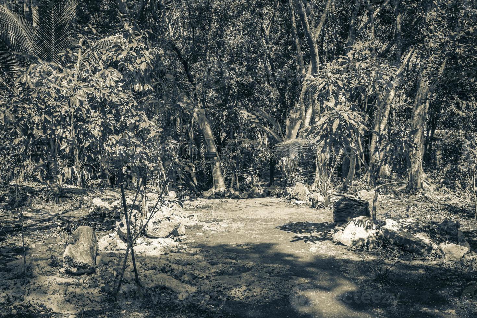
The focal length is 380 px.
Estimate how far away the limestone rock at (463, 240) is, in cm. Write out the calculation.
Edges: (458, 229), (469, 250)
Actual size ≈ 41.0 cm
Apparent size = √((469 - 458)² + (250 - 229)²) = 24 px
Distance from the camera = focal length · actual size / apparent size = 380 · 41.0 / 24 = 649.2 cm
